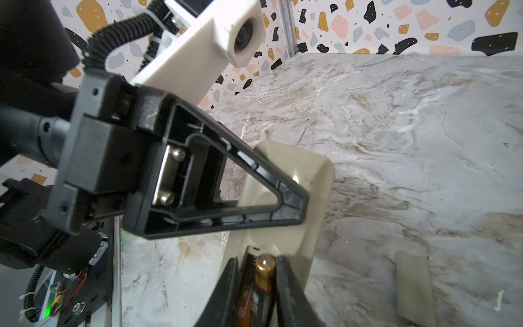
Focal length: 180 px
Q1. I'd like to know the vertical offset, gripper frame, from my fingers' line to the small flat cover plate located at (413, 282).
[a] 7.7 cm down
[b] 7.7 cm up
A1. [a]

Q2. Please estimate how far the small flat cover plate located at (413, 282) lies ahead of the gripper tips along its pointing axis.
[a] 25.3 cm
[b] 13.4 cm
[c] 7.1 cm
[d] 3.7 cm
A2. [d]

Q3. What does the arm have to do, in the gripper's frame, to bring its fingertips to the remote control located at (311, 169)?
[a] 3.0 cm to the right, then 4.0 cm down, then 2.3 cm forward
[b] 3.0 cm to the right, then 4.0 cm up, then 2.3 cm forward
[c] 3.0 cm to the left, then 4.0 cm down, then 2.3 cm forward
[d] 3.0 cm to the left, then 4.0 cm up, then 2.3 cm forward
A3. [b]

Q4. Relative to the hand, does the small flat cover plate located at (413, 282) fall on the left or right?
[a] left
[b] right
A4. [b]

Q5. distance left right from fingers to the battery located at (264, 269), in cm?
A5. 0.4 cm to the right

